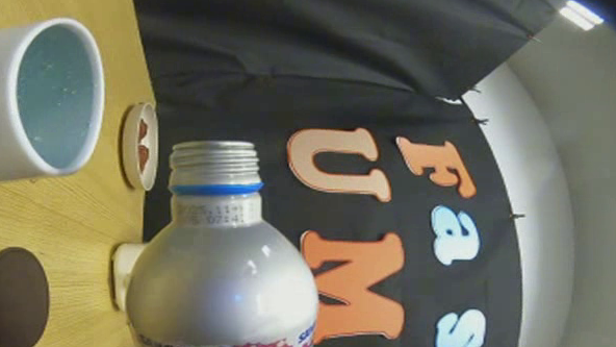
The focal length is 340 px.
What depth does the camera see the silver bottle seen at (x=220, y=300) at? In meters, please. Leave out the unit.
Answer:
0.081
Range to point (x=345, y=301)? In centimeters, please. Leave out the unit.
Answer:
74.8
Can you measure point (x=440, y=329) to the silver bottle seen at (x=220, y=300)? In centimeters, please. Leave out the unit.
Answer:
91.9
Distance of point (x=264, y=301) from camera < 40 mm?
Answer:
Nope
